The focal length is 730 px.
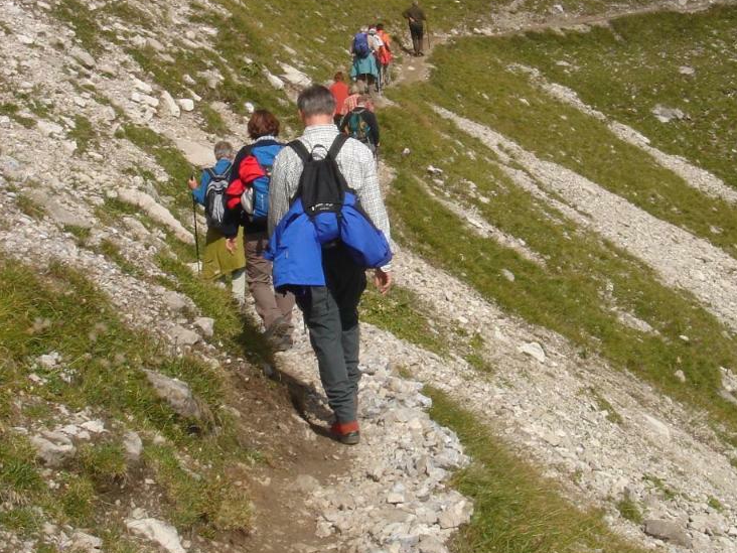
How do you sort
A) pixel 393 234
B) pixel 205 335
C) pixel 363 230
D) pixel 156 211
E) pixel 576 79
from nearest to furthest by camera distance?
1. pixel 363 230
2. pixel 205 335
3. pixel 156 211
4. pixel 393 234
5. pixel 576 79

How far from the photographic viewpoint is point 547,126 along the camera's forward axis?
34.4 metres

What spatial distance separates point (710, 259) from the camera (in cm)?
2827

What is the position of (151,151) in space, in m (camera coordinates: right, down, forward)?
(-4.70, -2.71, 15.55)

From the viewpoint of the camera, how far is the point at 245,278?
11358 mm

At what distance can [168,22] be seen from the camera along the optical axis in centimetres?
2158

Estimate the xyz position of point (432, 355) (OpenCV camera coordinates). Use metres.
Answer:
(1.23, 1.49, 14.43)

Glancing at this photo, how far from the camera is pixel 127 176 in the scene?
13.7 m

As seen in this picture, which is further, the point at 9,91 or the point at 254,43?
the point at 254,43

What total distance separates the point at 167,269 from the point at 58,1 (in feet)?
38.1

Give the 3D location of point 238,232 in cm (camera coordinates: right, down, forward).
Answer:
(-188, -65, 1051)

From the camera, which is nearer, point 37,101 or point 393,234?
point 37,101

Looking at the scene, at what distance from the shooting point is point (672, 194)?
33.0 m

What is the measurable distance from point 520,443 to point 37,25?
14.4 meters

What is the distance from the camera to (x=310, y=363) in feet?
36.1

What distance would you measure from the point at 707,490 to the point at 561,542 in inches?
381

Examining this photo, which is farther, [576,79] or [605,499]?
[576,79]

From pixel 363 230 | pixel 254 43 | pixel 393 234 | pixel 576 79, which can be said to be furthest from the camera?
pixel 576 79

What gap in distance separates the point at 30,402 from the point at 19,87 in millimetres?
9919

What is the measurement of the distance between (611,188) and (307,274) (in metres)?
26.5

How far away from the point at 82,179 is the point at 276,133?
15.3ft

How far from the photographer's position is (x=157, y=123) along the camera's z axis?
55.7 ft

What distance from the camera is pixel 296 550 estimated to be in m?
7.29
